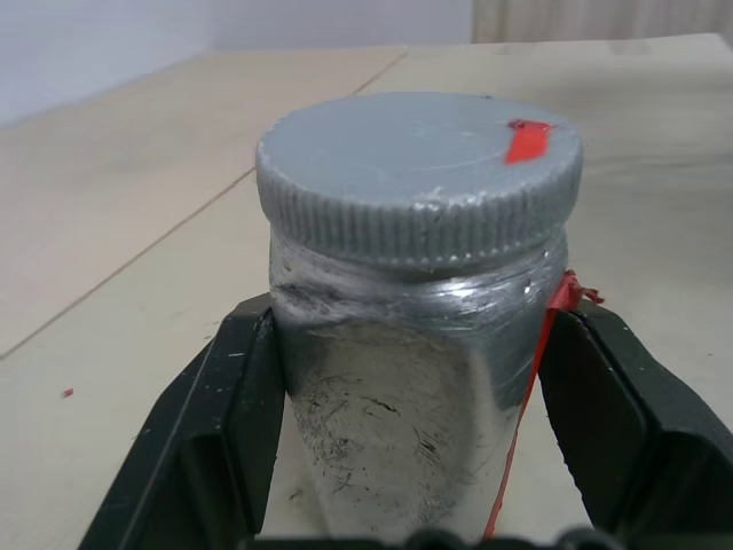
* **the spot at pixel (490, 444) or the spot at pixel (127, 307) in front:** The spot at pixel (490, 444)
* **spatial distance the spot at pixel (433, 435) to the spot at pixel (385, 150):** 5 cm
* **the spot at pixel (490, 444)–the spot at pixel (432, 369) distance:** 2 cm
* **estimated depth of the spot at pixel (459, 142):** 7 cm
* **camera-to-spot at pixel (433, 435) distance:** 8 cm
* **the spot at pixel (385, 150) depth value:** 7 cm
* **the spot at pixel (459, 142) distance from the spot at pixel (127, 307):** 20 cm
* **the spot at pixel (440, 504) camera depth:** 9 cm
